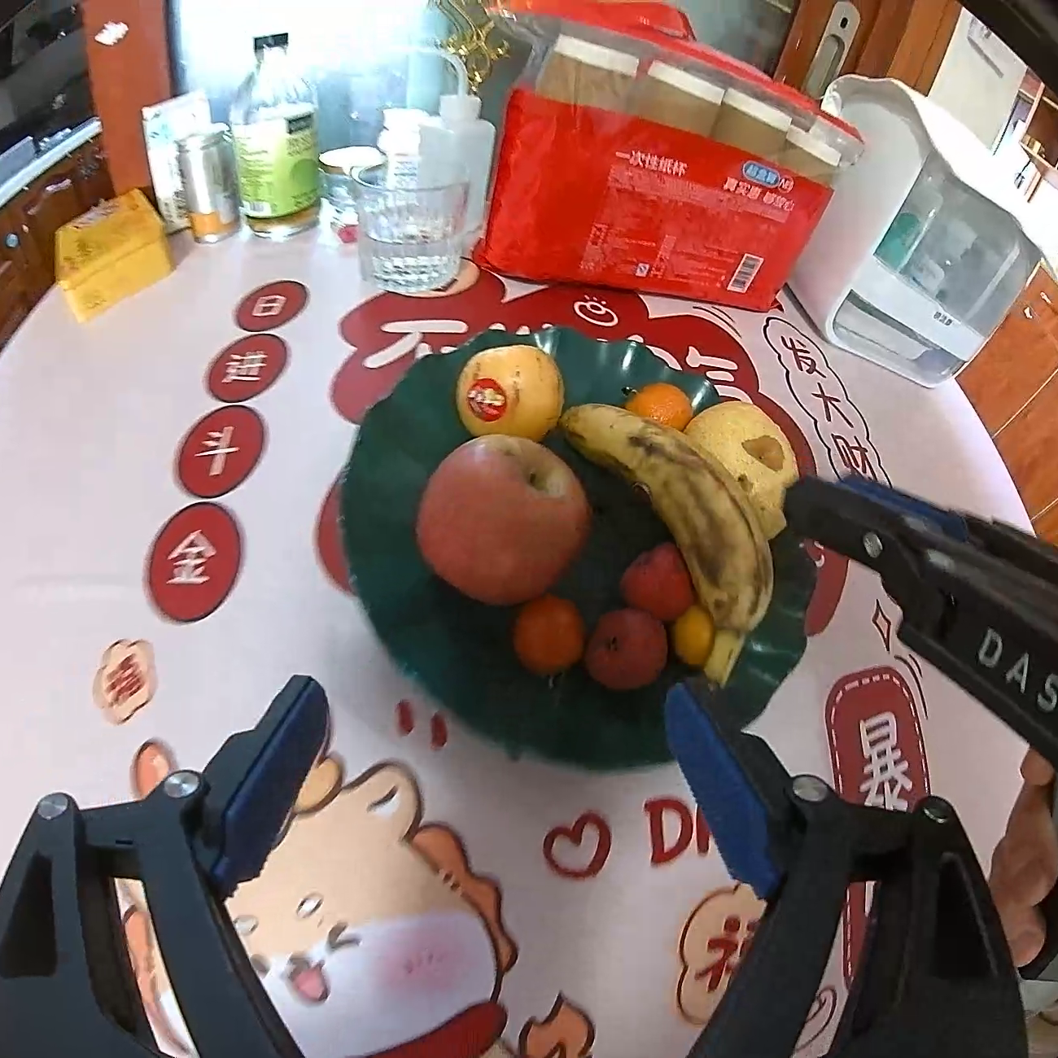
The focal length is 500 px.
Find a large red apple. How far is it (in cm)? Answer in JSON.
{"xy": [502, 522], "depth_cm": 17.6}
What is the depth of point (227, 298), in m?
0.305
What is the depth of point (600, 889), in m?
0.171
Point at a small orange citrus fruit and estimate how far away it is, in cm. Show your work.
Position in the image: (548, 636)
Endpoints: (531, 600), (565, 669)
Size in pixels = sqrt((565 - 531)**2 + (669 - 600)**2) = 77 px
Real size ~ 3.1 cm
Depth = focal length * real size / size in pixels = 500 * 3.1 / 77 = 20.1 cm
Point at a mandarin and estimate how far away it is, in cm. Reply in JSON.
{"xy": [661, 405], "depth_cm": 24.2}
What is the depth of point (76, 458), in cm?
22.9
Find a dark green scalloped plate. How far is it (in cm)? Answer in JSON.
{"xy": [396, 489], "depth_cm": 22.2}
